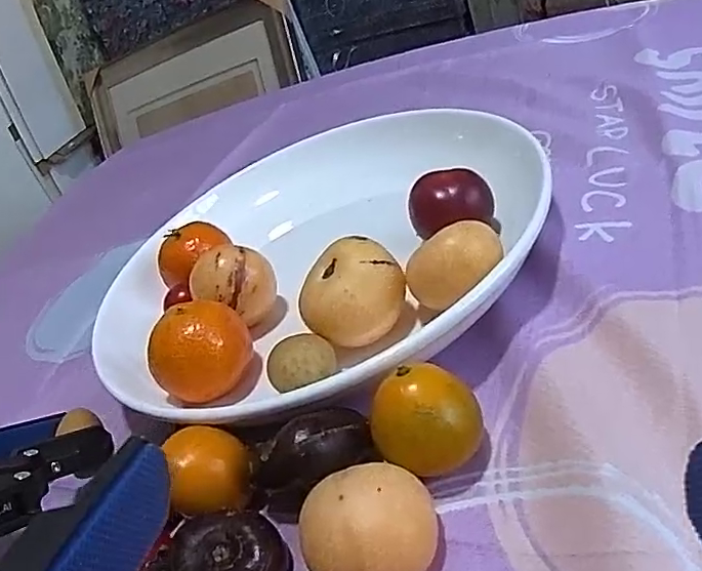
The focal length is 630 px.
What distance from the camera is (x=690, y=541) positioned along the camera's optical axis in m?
0.153

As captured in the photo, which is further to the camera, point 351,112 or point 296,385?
point 351,112

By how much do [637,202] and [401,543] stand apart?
212 millimetres

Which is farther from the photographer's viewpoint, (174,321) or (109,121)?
(109,121)

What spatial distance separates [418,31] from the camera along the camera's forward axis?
4.412 feet

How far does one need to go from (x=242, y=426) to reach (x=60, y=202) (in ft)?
2.148

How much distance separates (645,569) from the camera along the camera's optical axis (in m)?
0.153

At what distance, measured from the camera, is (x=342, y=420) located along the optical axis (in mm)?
215

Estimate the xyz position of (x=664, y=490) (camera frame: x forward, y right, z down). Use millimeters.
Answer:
(170, 95, 65)

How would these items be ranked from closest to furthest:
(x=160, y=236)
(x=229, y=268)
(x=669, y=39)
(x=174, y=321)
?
1. (x=174, y=321)
2. (x=229, y=268)
3. (x=160, y=236)
4. (x=669, y=39)

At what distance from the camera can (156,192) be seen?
2.023 ft

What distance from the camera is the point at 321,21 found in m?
1.388

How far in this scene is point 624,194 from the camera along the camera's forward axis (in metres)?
0.303

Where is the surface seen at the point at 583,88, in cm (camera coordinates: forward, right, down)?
(42.8, 17.0, -14.6)

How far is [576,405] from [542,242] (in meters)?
0.107

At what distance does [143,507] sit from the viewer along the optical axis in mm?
105

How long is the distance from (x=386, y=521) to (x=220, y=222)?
284mm

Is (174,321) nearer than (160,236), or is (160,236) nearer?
(174,321)

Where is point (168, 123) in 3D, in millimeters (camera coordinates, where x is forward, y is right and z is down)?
(1539, -475, -409)

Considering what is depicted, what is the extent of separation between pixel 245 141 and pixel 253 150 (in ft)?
0.147

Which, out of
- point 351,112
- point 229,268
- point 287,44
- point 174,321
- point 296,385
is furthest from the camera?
point 287,44

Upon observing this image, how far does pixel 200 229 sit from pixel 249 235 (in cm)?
5.6

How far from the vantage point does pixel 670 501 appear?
0.545 ft
